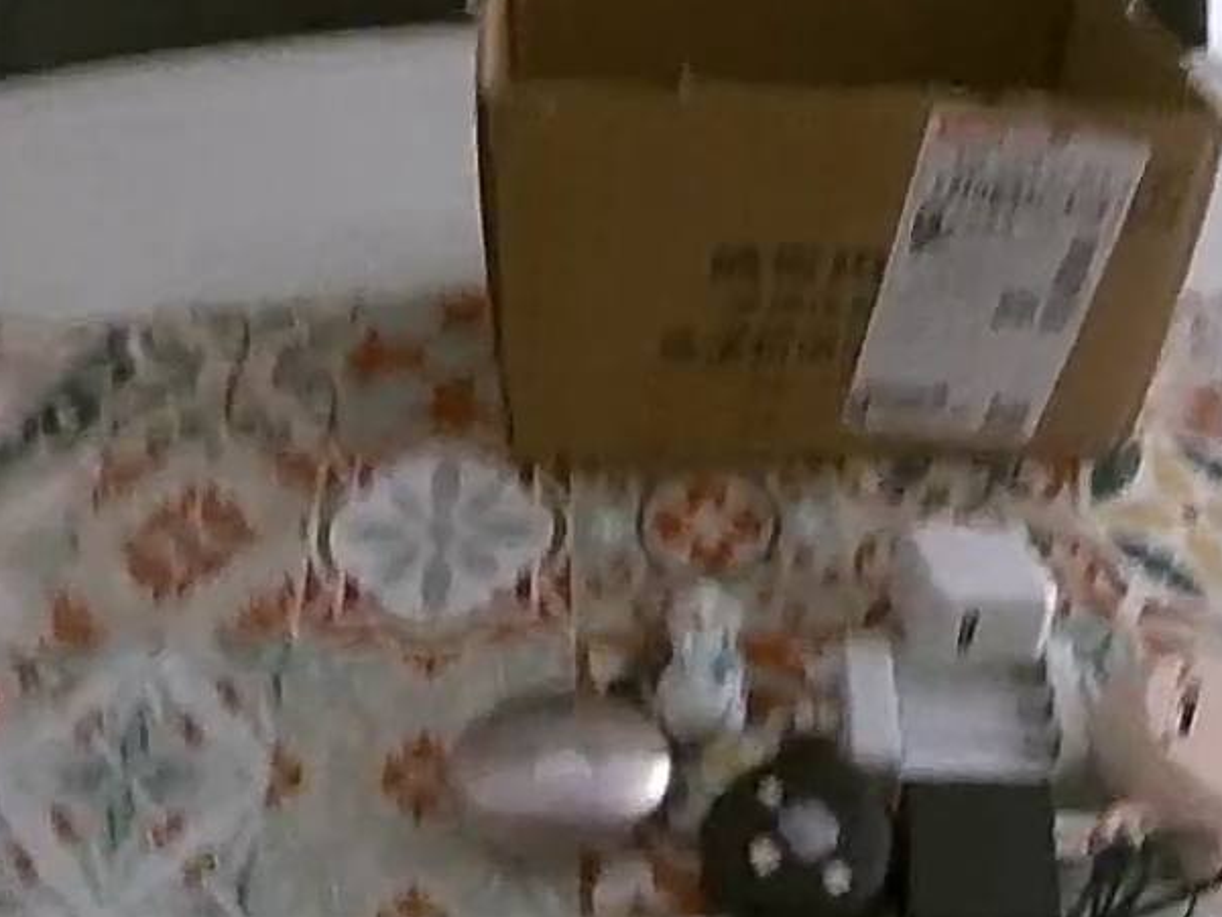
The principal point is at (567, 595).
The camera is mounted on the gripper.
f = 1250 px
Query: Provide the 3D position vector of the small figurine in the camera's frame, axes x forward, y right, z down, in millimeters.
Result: (362, 42, 13)
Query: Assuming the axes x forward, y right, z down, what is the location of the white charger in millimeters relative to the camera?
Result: (367, 123, 7)
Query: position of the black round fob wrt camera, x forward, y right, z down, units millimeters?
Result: (320, 60, 59)
